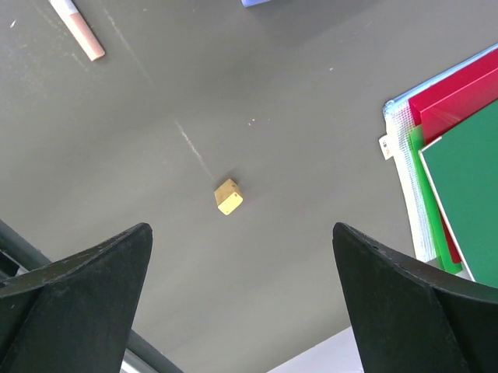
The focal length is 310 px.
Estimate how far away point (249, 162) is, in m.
0.30
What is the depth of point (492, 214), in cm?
34.4
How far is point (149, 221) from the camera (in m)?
0.30
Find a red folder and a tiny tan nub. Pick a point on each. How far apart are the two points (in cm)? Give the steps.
Red folder: at (459, 93), depth ≈ 29.4 cm
Tiny tan nub: at (227, 196), depth ≈ 27.6 cm
Difference in the image plane ≈ 24.6 cm
Depth difference = 29.4 - 27.6 = 1.8 cm
Straight-line distance = √(difference in the image plane² + depth difference²) = √(24.6² + 1.8²) = 24.7 cm
